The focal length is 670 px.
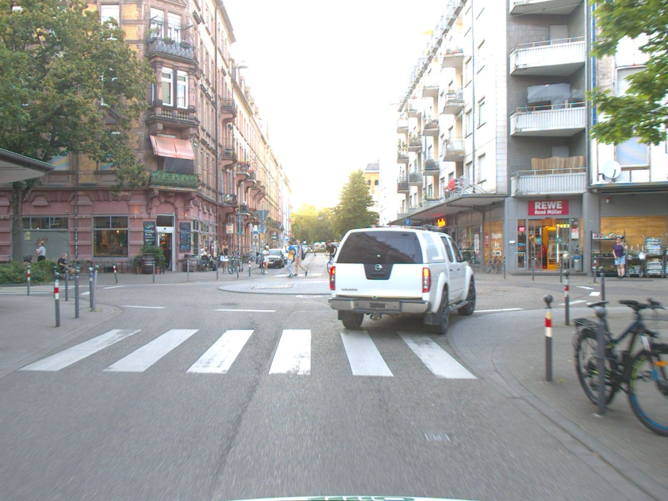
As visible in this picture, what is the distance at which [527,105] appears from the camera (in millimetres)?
31879

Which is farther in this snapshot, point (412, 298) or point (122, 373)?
point (412, 298)

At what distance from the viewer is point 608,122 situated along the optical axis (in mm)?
9780

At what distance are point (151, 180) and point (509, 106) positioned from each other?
757 inches

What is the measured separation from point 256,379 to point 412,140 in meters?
49.1

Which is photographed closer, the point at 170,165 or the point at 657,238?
the point at 657,238

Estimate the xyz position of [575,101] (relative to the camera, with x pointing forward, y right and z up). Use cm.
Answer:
(3140, 1120, 660)

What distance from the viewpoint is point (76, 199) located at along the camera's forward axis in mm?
36867

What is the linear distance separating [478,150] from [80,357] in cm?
2940

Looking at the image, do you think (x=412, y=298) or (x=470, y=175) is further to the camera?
(x=470, y=175)

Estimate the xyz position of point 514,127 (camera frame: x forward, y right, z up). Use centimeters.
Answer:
(3163, 843, 549)

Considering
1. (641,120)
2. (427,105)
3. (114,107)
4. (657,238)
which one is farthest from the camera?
(427,105)

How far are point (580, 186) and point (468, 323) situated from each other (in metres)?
19.1

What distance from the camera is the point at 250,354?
930cm

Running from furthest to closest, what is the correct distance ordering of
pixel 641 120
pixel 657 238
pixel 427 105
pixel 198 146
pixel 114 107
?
pixel 427 105 > pixel 198 146 > pixel 114 107 > pixel 657 238 > pixel 641 120

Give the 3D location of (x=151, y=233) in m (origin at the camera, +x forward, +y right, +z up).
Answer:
(36.86, -10.00, 0.90)

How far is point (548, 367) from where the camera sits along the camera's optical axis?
27.5 feet

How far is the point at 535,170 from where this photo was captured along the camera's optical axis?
101 feet

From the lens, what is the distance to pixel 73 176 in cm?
3663

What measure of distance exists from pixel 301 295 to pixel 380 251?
28.3 ft

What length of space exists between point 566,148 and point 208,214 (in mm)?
24290

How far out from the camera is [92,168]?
3675cm

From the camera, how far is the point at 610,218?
96.0 feet
